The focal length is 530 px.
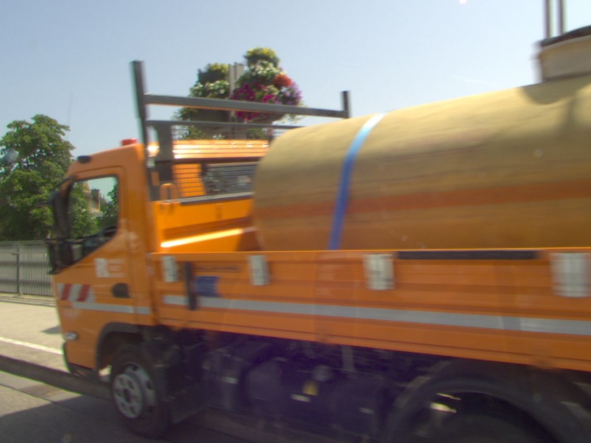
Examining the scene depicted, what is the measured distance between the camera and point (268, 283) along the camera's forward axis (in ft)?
9.03

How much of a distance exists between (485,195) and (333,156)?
3.14ft

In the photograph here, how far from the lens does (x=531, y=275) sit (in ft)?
6.41

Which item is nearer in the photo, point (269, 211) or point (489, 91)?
point (489, 91)

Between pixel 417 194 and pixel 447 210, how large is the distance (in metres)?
0.18

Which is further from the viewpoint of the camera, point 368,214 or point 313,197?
point 313,197

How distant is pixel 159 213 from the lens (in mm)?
3415

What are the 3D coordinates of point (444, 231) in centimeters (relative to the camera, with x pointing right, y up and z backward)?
(75, -5, -261)

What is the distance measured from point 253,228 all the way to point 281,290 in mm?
1406

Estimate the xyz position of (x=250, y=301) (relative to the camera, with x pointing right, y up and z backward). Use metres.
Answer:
(-0.24, -0.42, -2.89)

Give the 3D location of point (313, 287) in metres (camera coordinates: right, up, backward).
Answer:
(0.09, -0.31, -2.59)

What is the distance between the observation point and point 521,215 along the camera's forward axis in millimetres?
2355

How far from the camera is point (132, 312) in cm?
390

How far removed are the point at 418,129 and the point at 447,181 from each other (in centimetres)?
40

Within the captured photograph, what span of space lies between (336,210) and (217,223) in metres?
1.12

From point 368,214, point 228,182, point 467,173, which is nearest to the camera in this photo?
point 467,173

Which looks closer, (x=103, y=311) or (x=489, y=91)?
(x=489, y=91)

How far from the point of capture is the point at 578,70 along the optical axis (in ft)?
8.52

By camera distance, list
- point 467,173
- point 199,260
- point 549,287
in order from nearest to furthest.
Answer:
point 549,287 → point 467,173 → point 199,260

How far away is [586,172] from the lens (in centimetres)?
218

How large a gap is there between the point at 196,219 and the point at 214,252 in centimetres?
27

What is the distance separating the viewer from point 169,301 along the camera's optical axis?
3339 millimetres

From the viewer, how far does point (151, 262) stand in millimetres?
3400
